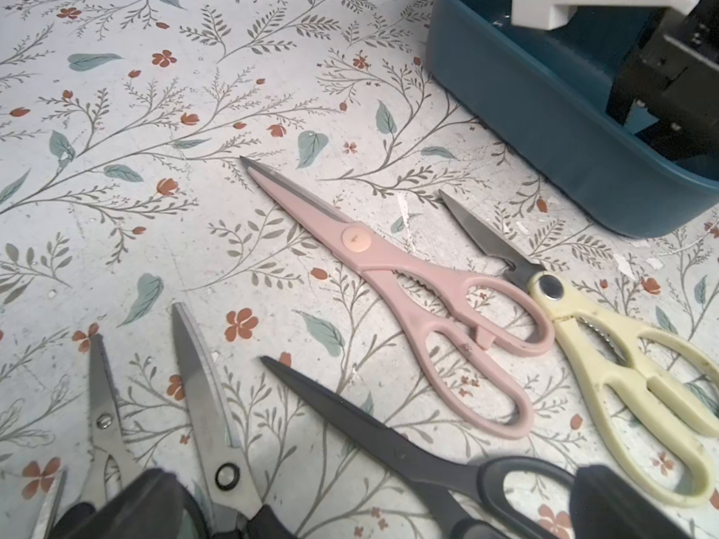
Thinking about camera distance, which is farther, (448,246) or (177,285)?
(448,246)

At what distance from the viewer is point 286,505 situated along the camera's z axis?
0.18 meters

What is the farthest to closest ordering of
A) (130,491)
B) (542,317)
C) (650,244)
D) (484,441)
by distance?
1. (650,244)
2. (542,317)
3. (484,441)
4. (130,491)

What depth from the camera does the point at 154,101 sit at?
27.2cm

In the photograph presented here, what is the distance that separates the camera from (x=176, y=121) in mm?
267

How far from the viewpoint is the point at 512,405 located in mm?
210

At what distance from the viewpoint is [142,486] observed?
0.09m

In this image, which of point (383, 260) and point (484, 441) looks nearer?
point (484, 441)

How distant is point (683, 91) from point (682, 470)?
0.571 feet

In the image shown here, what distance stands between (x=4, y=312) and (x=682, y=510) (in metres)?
0.33

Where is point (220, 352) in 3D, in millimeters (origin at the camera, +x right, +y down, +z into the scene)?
(-66, 37, 203)

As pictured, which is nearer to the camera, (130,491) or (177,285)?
(130,491)

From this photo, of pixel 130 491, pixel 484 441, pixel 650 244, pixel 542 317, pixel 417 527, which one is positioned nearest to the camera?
pixel 130 491

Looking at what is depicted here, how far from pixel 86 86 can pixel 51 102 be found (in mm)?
22

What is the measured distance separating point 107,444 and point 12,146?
177 mm

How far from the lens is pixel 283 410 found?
0.20 meters

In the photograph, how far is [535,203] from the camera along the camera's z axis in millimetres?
274

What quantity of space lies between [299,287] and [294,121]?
4.63 inches

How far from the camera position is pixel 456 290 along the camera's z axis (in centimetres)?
23.0

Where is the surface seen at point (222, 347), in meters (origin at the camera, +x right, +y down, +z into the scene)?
(-0.066, 0.035, 0.204)

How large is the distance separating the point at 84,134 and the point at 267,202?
0.388 feet

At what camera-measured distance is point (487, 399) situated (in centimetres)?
21.0

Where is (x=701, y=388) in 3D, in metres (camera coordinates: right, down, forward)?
(0.190, 0.061, 0.227)
